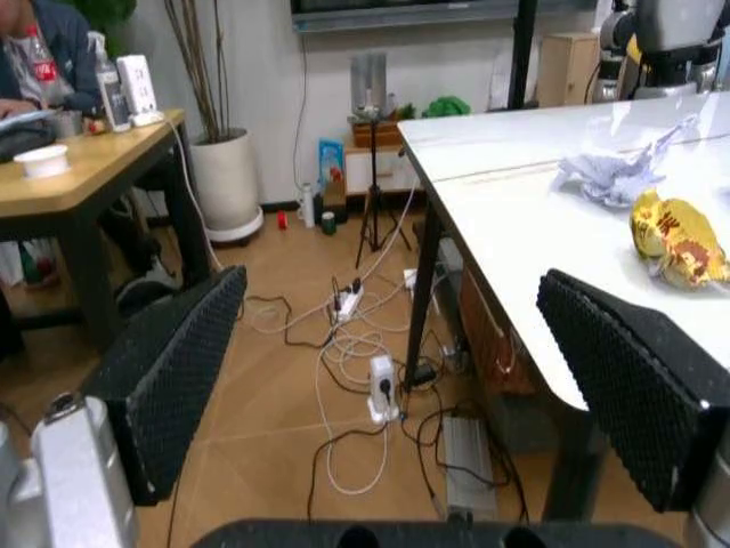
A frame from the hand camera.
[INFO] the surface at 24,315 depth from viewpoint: 166.0 centimetres
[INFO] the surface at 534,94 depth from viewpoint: 270.4 centimetres
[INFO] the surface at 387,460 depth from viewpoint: 119.7 centimetres
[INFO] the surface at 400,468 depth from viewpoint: 117.2 centimetres
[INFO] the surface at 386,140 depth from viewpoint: 233.6 centimetres
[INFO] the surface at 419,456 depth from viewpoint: 120.1 centimetres
